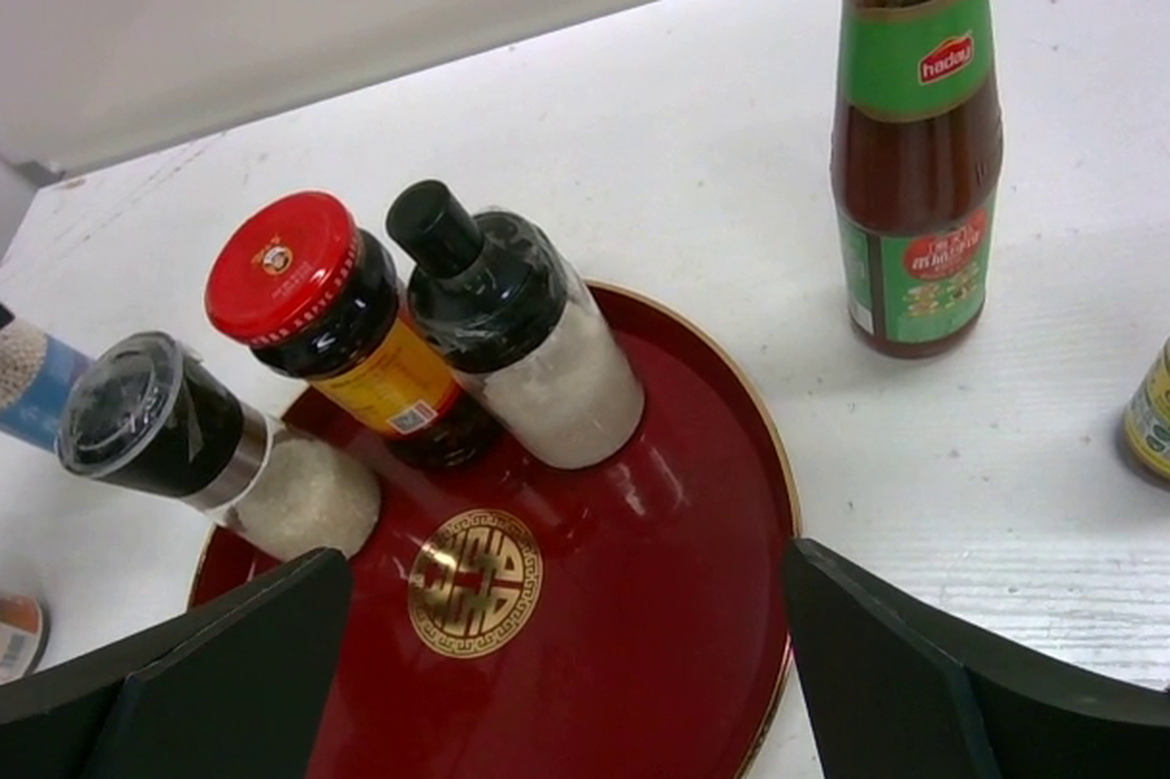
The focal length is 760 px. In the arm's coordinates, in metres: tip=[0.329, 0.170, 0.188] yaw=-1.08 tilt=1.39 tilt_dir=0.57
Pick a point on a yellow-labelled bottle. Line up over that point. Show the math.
Yellow-labelled bottle: pixel (1167, 399)
Spot straight below the gripper: (743, 706)
Offset right in the image ≈ 0.147 m
Offset up in the image ≈ 0.070 m
Image right, in the arm's axes = (cos(yaw), sin(yaw)) = (cos(-1.08), sin(-1.08)) = (0.471, -0.882)
Image up, in the arm's axes = (-sin(yaw), cos(yaw)) = (0.882, 0.471)
Move = offset right · image right + offset up · image up = 0.147 · (0.471, -0.882) + 0.070 · (0.882, 0.471) = (0.131, -0.097) m
New position = tip + move = (0.329, 0.170) + (0.131, -0.097) = (0.460, 0.073) m
Distance to move = √(0.131² + (-0.097)²) = 0.163 m
Lined up to begin with (within 0.02 m)? 0.163 ≥ 0.02, so no
